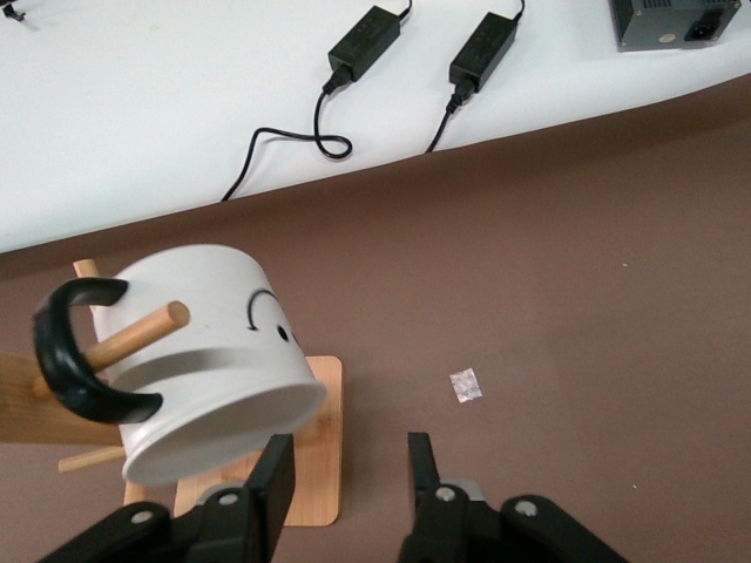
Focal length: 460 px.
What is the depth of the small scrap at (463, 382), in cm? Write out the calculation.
Real span: about 2.9 cm
Opposite edges: (460, 372), (470, 400)
Apparent span = sqrt((470 - 460)^2 + (400 - 372)^2) = 30 px
Distance = focal length * real span / apparent span = 460 * 2.9 / 30 = 44.5 cm
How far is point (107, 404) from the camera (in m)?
0.167
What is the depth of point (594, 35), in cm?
61.2
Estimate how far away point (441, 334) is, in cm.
47.8
